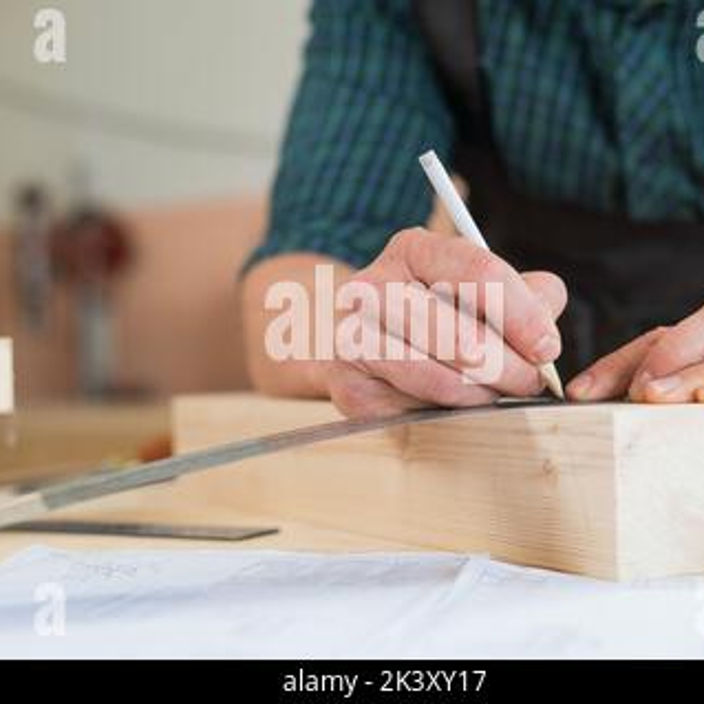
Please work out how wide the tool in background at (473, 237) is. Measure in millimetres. Probably around 8 mm.
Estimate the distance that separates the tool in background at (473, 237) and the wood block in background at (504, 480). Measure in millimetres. 144 mm or so.
